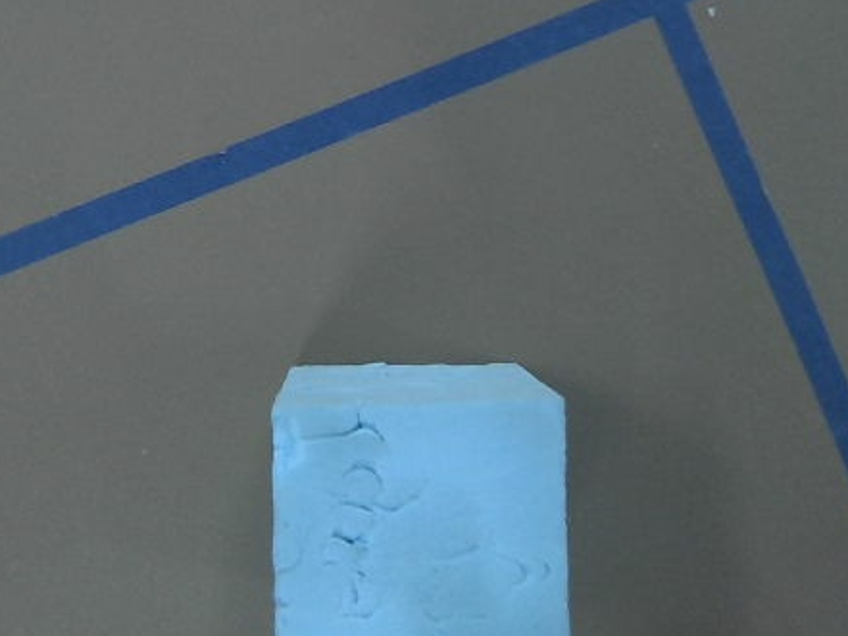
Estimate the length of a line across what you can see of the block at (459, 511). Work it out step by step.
True size ≈ 5.9 cm
Endpoints: (274, 511), (566, 511)
Apparent size = 566 − 274 = 292 px
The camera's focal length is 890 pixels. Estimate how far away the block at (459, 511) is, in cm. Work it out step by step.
Depth = focal length × true size ÷ apparent size = 890 × 5.9 ÷ 292 = 18.0 cm
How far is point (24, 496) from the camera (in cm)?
23.6
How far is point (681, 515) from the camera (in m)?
0.245
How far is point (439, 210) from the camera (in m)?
0.246
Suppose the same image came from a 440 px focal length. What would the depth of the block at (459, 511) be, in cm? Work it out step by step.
Depth = focal length × true size ÷ apparent size = 440 × 5.9 ÷ 292 = 8.9 cm
